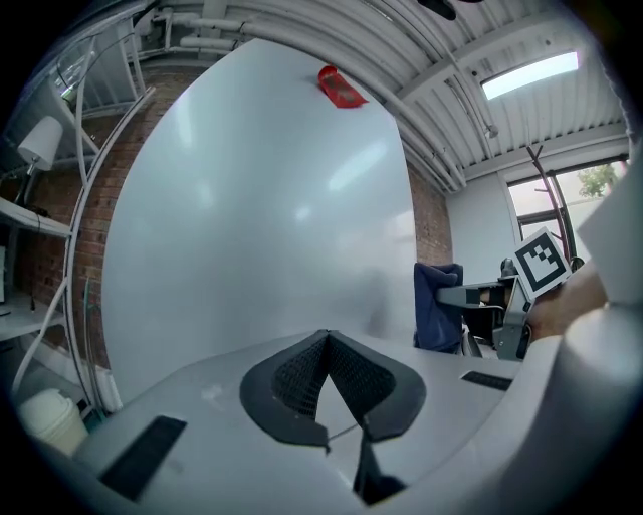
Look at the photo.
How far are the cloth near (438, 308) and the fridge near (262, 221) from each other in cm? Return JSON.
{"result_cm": 27.8}
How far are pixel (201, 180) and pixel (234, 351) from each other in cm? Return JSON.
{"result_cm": 18.3}
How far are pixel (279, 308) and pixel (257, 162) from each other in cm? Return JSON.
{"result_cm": 17.1}
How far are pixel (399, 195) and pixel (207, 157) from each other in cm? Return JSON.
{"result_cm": 35.5}
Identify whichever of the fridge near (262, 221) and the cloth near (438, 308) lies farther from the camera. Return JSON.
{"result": "cloth"}
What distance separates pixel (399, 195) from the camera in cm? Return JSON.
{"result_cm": 31.4}
